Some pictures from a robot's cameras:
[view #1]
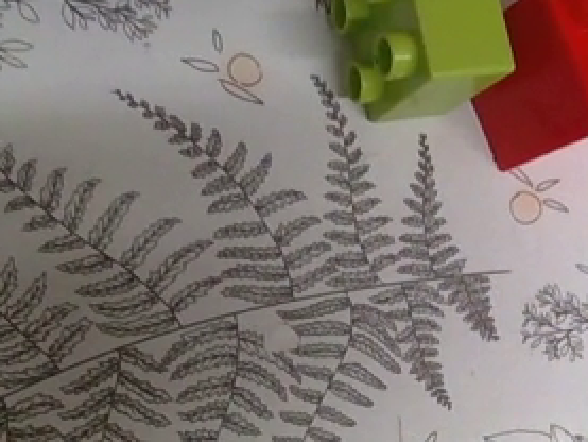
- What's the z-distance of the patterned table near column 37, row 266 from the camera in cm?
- 16.0 cm
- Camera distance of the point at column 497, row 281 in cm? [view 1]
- 19.0 cm
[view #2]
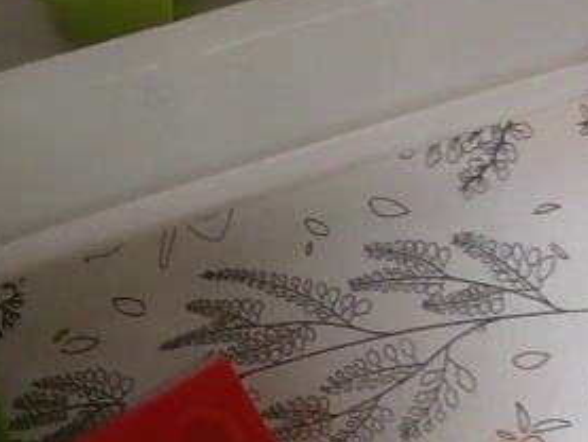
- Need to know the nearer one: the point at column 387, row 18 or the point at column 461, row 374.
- The point at column 387, row 18
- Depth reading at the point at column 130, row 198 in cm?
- 10.5 cm
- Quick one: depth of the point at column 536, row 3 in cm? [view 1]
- 16.5 cm
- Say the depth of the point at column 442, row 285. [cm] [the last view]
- 14.6 cm
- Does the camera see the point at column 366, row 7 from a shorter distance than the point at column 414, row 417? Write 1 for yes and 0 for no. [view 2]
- 1
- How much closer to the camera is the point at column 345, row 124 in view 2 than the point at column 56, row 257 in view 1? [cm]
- 5.2 cm
